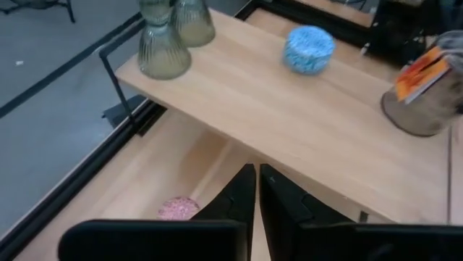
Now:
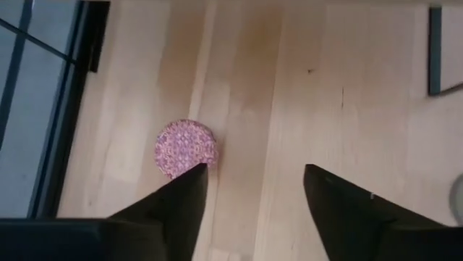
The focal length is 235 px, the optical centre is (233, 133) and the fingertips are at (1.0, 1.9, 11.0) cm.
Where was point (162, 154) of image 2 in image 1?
[163, 215]
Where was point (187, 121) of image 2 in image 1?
[190, 200]
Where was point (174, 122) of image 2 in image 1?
[182, 197]
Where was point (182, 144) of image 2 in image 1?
[181, 215]
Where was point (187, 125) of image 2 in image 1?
[189, 203]
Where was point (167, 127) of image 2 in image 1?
[175, 199]
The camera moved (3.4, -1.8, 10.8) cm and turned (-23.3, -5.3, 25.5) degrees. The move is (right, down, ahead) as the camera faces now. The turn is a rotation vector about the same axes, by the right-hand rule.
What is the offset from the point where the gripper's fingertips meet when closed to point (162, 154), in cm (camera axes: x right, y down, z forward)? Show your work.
In image 1: (163, 215)
Lens distortion: small
Corrected for the turn = (163, 215) rotated by (23.3, 5.3, -25.5) degrees = (208, 134)
Disparity in x = 208 − 162 = 46 px
Pixels from centre = 208 − 233 = -25 px
Depth = (focal length × move right − pixels from centre × move ahead) ÷ disparity = (235 × 3.4 − (-25) × 10.8) ÷ 46 = (799 − (-270)) ÷ 46 = 1069 ÷ 46 = 23.2 cm
Right of the camera = (x − centre x) × depth ÷ focal length = (162 − 233) × 23.2 ÷ 235 = -7.0 cm
Down from the camera = (y − centre y) × depth ÷ focal length = (154 − 133) × 23.2 ÷ 235 = 2.1 cm
Offset = (right, down, depth) − fingertips = (-7.0, 2.1, 23.2) − (1.0, 1.9, 11.0) = (-8.0, 0.2, 12.2) cm
Would the fingertips close on that exact spot? no
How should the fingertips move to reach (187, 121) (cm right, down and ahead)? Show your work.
In image 1: (190, 200)
Lens distortion: small
Corrected for the turn = (190, 200) rotated by (23.3, 5.3, -25.5) degrees = (224, 112)
Disparity in x = 224 − 187 = 37 px
Pixels from centre = 224 − 233 = -9 px
Depth = (focal length × move right − pixels from centre × move ahead) ÷ disparity = (235 × 3.4 − (-9) × 10.8) ÷ 37 = (799 − (-97.2)) ÷ 37 = 896.2 ÷ 37 = 24.2 cm
Right of the camera = (x − centre x) × depth ÷ focal length = (187 − 233) × 24.2 ÷ 235 = -4.7 cm
Down from the camera = (y − centre y) × depth ÷ focal length = (121 − 133) × 24.2 ÷ 235 = -1.2 cm
Offset = (right, down, depth) − fingertips = (-4.7, -1.2, 24.2) − (1.0, 1.9, 11.0) = (-5.7, -3.1, 13.2) cm
Would the fingertips close on that exact spot? no
